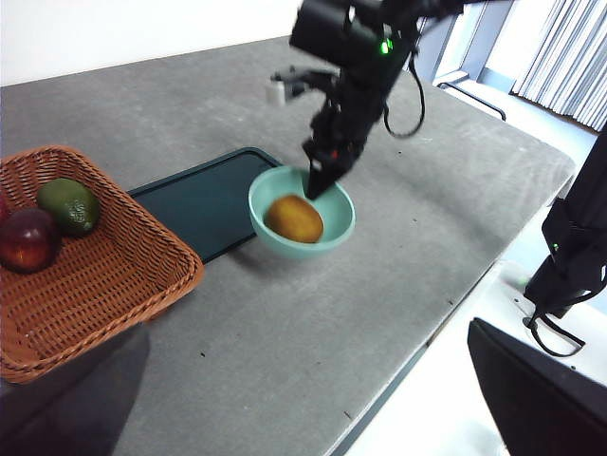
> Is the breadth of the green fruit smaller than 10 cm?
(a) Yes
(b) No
a
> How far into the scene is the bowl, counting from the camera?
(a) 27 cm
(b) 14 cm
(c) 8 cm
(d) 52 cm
d
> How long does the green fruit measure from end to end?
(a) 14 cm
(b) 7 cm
b
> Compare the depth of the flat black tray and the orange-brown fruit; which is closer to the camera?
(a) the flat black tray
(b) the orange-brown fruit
b
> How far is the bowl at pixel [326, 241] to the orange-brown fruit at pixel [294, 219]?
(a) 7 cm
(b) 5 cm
b
